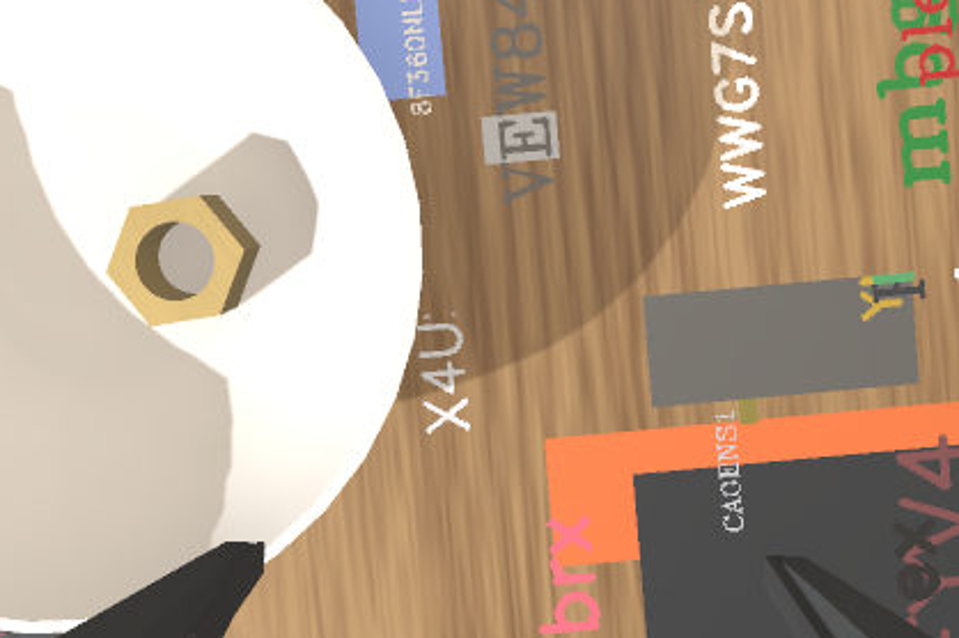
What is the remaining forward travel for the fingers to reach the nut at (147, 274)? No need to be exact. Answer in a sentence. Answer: The forward distance from the fingertips along the tool axis to the nut at (147, 274) is 12 centimetres.
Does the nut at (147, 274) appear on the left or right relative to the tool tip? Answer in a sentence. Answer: Aligning the TCP with the nut at (147, 274) requires a shift to the left.
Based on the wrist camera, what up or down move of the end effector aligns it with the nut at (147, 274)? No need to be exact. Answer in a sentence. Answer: For the arm to point straight at the nut at (147, 274), its up/down shift in the gripper's own frame is 3 centimetres up.
